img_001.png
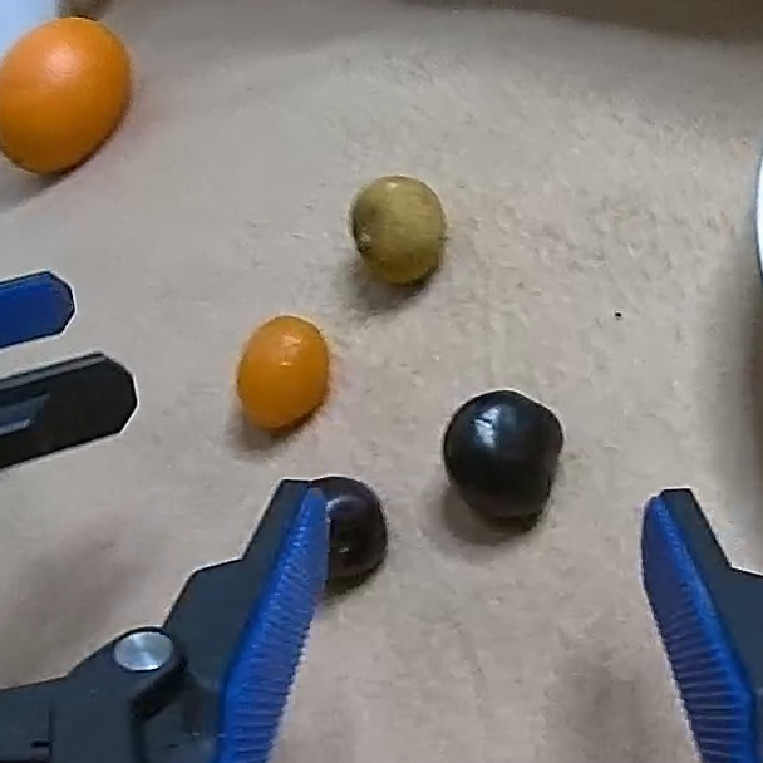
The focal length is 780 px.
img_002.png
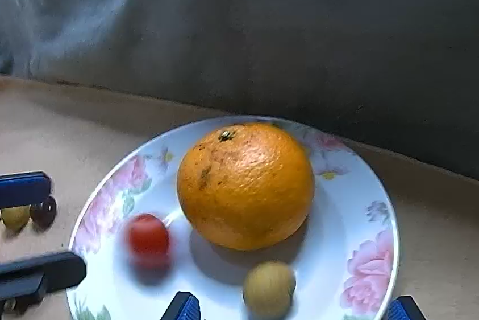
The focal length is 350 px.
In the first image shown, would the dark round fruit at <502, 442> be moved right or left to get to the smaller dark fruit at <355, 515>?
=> left
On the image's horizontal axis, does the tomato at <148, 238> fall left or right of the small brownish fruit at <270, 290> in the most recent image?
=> left
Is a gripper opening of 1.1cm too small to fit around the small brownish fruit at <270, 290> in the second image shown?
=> yes
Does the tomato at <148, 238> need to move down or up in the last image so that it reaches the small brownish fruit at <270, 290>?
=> down
